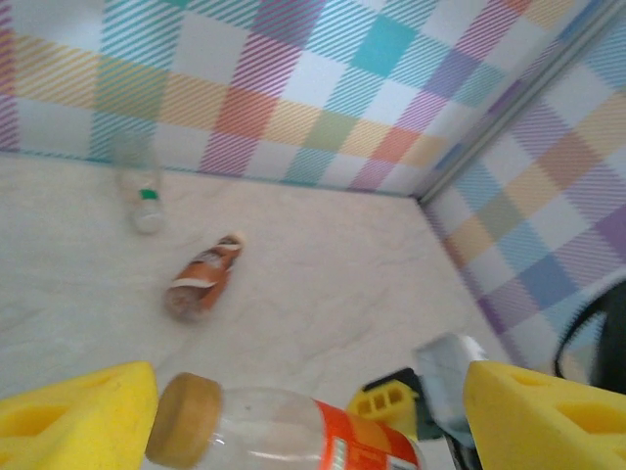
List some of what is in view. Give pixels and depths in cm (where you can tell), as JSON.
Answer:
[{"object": "green band", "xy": [146, 196]}, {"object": "orange bottle", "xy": [201, 280], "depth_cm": 47.4}]

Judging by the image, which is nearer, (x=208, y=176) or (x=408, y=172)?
(x=208, y=176)

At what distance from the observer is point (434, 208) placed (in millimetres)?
1017

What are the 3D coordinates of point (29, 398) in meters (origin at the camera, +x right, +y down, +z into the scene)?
(-0.052, 0.030, 0.071)

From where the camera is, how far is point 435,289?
0.791m

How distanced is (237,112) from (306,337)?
0.373 m

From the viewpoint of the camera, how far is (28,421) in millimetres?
70

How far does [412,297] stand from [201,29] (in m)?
0.572

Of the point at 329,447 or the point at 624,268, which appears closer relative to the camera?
the point at 329,447

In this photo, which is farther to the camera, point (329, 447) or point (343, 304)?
point (343, 304)

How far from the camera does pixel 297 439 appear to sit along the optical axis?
0.187 metres

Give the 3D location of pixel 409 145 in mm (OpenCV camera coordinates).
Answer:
(224, -199, 842)

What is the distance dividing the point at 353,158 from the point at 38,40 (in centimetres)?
55.9

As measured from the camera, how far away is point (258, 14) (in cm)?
50.9

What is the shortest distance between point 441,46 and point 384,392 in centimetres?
60.9

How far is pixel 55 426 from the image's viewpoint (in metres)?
0.062

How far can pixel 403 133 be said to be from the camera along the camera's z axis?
0.804 metres

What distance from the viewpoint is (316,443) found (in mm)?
190
